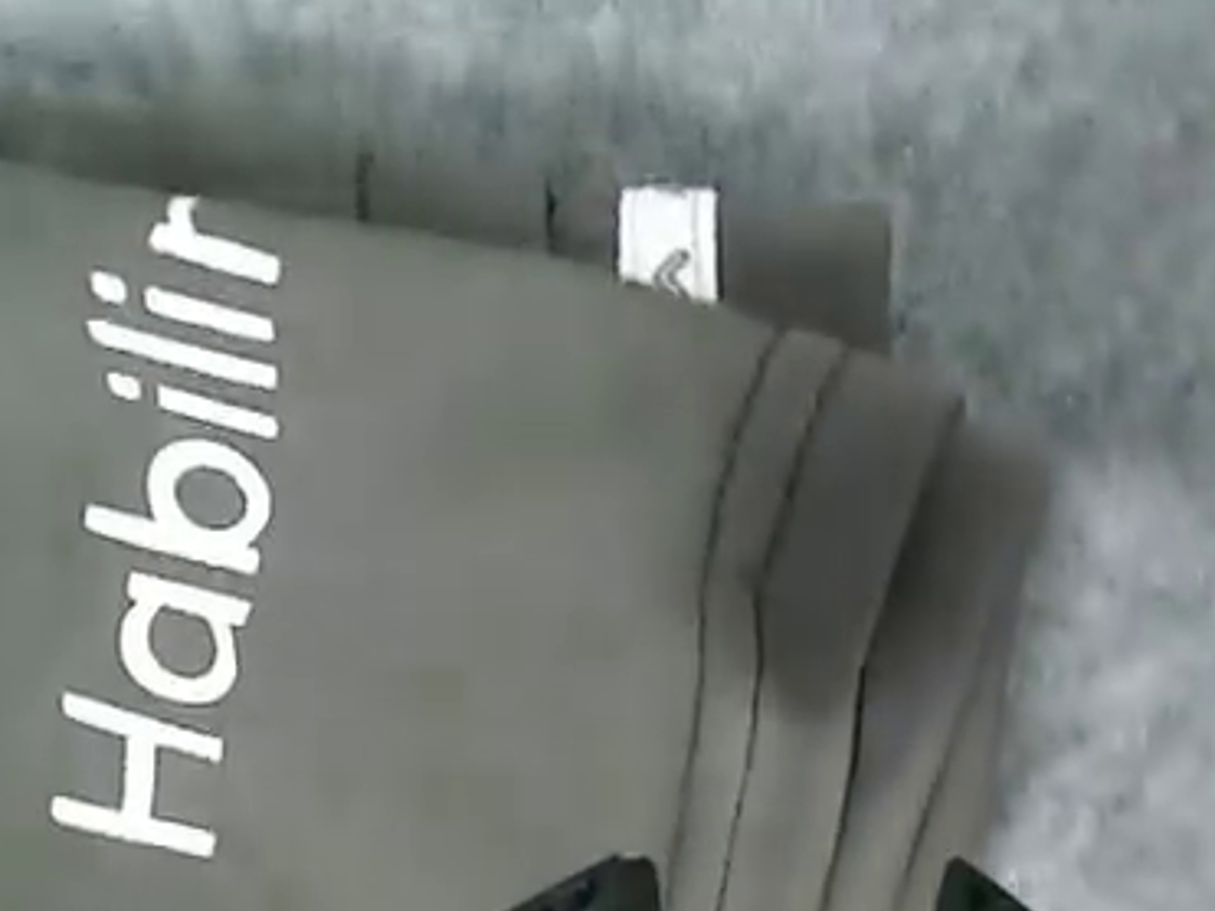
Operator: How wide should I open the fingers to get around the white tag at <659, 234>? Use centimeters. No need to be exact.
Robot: 1 centimeter
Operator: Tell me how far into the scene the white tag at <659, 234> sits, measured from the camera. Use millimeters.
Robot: 168 millimeters
